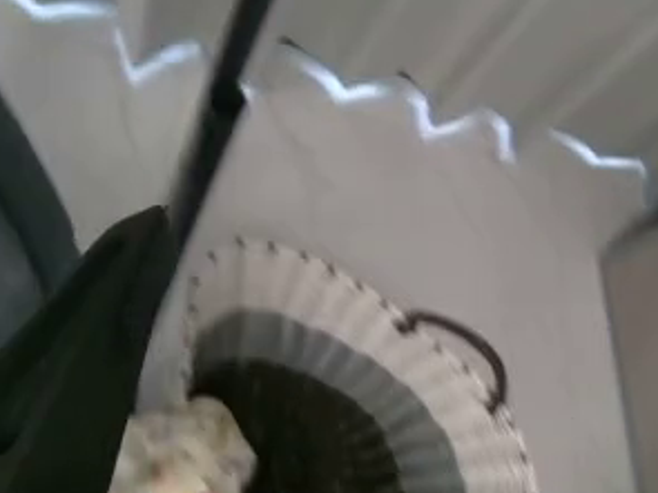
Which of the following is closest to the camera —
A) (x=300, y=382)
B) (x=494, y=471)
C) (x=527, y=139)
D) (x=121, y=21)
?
(x=494, y=471)

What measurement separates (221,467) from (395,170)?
89.2cm

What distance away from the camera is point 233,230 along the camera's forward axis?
1.285m

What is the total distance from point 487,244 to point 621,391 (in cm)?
41.2

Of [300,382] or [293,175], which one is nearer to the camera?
[300,382]

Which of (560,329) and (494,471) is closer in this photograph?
(494,471)

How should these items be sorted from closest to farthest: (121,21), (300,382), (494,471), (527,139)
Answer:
1. (494,471)
2. (300,382)
3. (121,21)
4. (527,139)

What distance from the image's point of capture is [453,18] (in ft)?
4.235

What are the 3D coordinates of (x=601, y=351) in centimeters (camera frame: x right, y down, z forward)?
(57.1, 21.9, 147.1)

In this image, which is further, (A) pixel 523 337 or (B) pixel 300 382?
(A) pixel 523 337

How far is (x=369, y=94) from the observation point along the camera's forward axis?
149.5 cm

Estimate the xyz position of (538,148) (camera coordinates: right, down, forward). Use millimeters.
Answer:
(479, -224, 1612)

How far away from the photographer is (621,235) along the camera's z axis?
5.280ft

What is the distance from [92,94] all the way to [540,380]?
0.985 meters

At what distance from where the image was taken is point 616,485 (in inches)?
53.83

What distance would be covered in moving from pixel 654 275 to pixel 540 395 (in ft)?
1.143

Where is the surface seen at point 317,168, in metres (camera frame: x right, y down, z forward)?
(-0.018, -0.150, 1.393)

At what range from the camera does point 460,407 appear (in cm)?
85.5

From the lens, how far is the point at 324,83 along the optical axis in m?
1.463

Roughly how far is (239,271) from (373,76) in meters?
0.784

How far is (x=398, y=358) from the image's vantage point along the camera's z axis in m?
0.907

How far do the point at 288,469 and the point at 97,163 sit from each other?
59.0cm

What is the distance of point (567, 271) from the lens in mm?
1524
